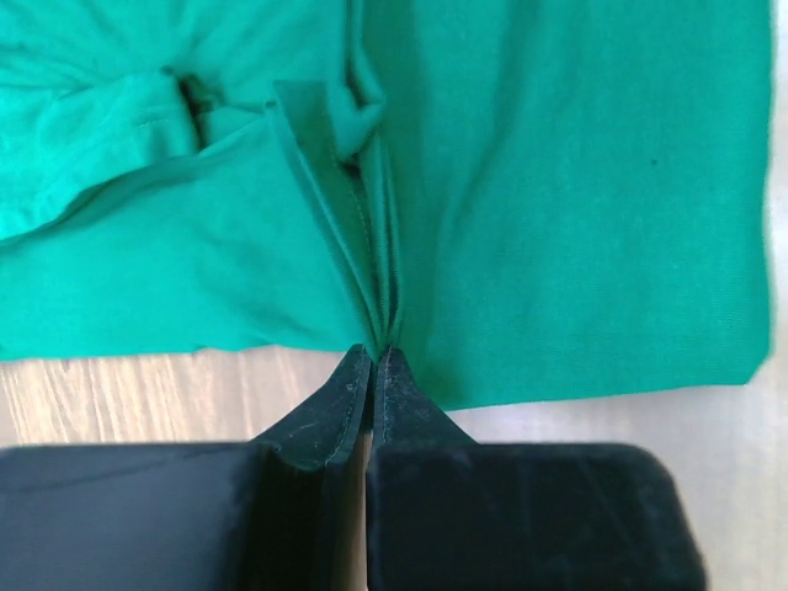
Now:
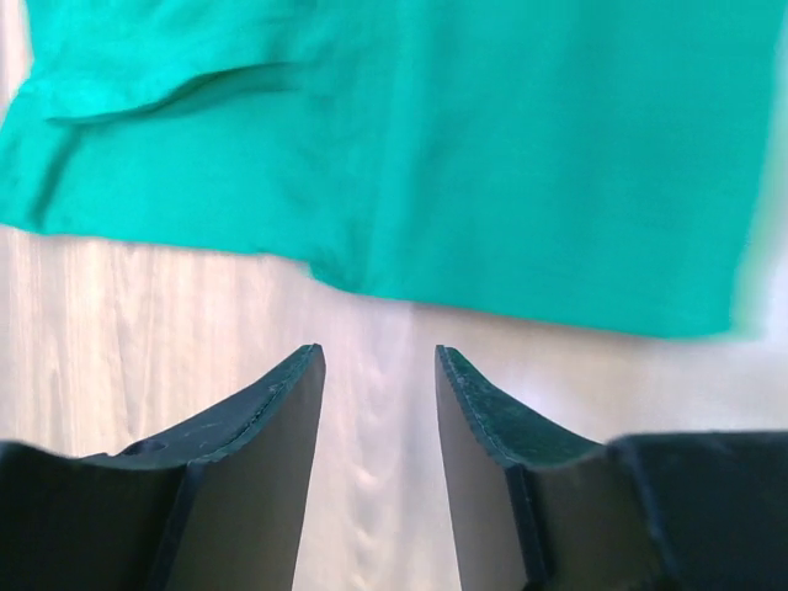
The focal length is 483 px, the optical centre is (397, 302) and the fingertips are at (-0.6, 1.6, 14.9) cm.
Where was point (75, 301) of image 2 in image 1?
[23, 422]
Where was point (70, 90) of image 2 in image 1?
out of view
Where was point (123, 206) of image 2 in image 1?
[49, 324]
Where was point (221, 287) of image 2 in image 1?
[161, 386]
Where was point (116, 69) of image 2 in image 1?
[11, 188]
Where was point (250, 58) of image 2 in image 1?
[131, 163]
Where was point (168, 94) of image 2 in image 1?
[63, 209]
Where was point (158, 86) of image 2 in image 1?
[50, 204]
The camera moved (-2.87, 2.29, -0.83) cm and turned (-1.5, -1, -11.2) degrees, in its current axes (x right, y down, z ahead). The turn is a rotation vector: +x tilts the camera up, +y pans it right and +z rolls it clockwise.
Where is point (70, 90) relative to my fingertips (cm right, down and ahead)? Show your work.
Match in image 1: out of view, so can't triangulate
Depth by eye: about 26.8 cm
Right of the camera: about -18.4 cm
Down from the camera: about -11.9 cm
From the fingertips = (right, down, depth) - fingertips = (-18.4, -11.9, 26.8) - (-0.6, 1.6, 14.9) = (-17.8, -13.5, 11.9) cm
Between the fingers? no
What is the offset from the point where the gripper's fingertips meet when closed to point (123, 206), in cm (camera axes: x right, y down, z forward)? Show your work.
Match in image 1: (49, 324)
Lens distortion: small
Without the rotation = (49, 324) rotated by (1.5, 1, 11.2) degrees = (65, 245)
Shift in x = 65 - 123 = -58 px
Pixels from centre = 65 - 397 = -332 px
Depth = (focal length * move right - pixels from centre * move ahead) / shift = (483 * (-2.87) - (-332) * (-0.83)) / (-58) = (-1386.21 - 275.56) / (-58) = -1661.77 / (-58) = 28.7 cm
Right of the camera: about -16.4 cm
Down from the camera: about -5.8 cm
From the fingertips = (right, down, depth) - fingertips = (-16.4, -5.8, 28.7) - (-0.6, 1.6, 14.9) = (-15.8, -7.4, 13.8) cm
Between the fingers? no
